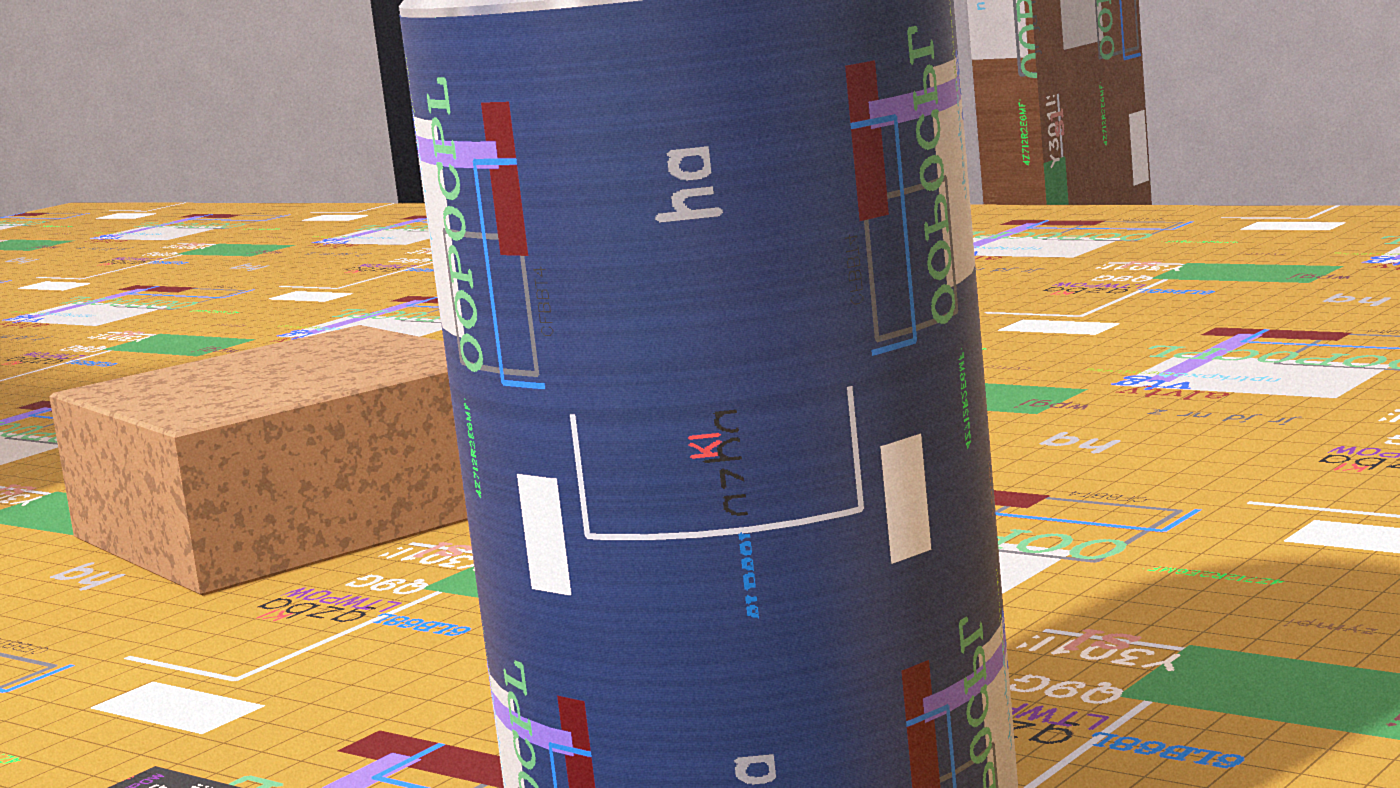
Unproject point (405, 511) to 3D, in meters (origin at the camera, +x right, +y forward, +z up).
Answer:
(-0.063, 0.480, -0.025)

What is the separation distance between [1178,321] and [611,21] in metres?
0.396

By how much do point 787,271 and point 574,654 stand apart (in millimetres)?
52

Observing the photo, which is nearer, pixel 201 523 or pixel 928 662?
pixel 928 662

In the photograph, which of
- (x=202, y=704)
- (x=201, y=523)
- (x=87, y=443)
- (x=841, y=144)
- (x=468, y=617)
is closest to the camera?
(x=841, y=144)

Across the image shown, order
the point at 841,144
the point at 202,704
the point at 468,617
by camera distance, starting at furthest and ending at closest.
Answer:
1. the point at 468,617
2. the point at 202,704
3. the point at 841,144

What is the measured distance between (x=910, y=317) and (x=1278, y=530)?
0.188 m

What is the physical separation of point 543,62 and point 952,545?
74 mm

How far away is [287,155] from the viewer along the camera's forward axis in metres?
3.699

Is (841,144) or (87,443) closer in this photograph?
(841,144)

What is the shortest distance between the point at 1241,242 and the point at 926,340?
1.580 ft

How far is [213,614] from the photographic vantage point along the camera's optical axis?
17.41 inches

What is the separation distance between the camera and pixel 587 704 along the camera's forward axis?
0.263m

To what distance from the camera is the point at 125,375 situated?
700mm

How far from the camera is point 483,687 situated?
0.384 meters

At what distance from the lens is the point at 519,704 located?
10.74 inches

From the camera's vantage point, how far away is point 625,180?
0.803ft

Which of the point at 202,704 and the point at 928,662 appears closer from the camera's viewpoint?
the point at 928,662

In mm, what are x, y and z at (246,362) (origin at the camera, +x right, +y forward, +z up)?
(-103, 513, 7)

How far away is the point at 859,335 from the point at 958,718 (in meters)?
0.050

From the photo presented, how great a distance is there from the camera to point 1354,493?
439 mm

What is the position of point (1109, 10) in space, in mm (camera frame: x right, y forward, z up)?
(363, 2002, 340)

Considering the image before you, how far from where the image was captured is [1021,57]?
191.6 cm
